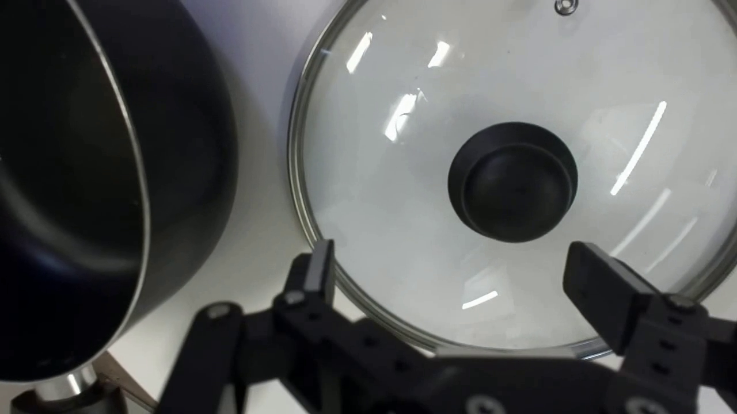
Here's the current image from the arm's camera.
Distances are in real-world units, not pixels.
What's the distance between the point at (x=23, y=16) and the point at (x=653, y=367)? Taking depth into account, the point at (x=23, y=16) and the point at (x=653, y=367) are 14.7 in apart.
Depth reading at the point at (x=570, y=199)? The depth at the point at (x=570, y=199) is 7.8 in.
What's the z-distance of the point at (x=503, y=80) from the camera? From the lens, the point at (x=503, y=80) is about 9.0 in away.
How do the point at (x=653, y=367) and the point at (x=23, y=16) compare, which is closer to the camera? Out of the point at (x=653, y=367) and the point at (x=23, y=16), closest to the camera is the point at (x=653, y=367).
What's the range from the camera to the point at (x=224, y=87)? The distance from the camera to the point at (x=224, y=87) is 9.6 in.
